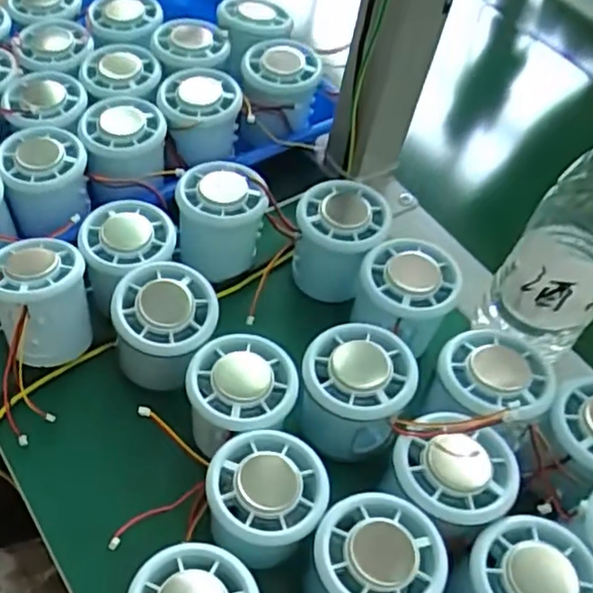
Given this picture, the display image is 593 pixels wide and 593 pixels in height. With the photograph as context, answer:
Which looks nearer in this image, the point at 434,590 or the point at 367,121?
the point at 434,590

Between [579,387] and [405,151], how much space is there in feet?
2.872

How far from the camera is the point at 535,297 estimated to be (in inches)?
14.87

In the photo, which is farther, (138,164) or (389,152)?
(389,152)

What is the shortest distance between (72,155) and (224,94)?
0.111 metres

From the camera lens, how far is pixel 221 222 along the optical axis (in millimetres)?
397

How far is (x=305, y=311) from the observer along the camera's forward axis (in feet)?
1.485

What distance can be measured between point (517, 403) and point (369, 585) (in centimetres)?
12.2

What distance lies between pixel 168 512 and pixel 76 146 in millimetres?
240

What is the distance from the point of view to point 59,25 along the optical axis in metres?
0.495

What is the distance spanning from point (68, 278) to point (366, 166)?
237 mm

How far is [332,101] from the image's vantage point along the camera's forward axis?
0.499 metres

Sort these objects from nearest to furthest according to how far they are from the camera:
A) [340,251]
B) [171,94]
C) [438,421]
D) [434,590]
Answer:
1. [434,590]
2. [438,421]
3. [340,251]
4. [171,94]

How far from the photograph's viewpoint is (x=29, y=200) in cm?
40.5

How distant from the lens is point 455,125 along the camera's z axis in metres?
1.134

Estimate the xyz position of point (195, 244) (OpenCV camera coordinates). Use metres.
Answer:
(-0.065, -0.031, 0.416)

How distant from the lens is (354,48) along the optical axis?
0.430 m

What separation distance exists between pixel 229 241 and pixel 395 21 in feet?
0.474

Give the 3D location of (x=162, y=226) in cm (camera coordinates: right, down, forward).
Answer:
(-8.1, -4.1, 39.5)

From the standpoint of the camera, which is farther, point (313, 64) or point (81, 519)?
point (313, 64)

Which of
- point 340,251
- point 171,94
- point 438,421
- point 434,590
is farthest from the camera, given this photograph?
point 171,94

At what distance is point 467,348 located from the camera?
0.361 m

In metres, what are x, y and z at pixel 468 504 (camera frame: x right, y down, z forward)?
(0.078, 0.096, 0.306)
